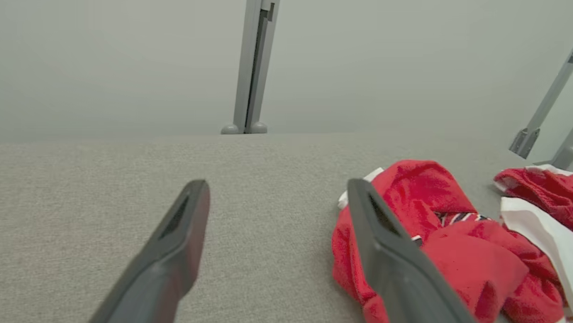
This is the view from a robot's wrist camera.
Query: Distance of point column 454, row 10 from the lens? Give it in m.
Result: About 0.810 m from the camera.
Query: how far apart point column 175, row 103 and point column 444, row 231
Give it in m.
Result: Looks like 0.573 m.
Query: Which is nearest the camera out of point column 379, row 66 and point column 149, row 80?
Result: Point column 149, row 80 is closer to the camera.
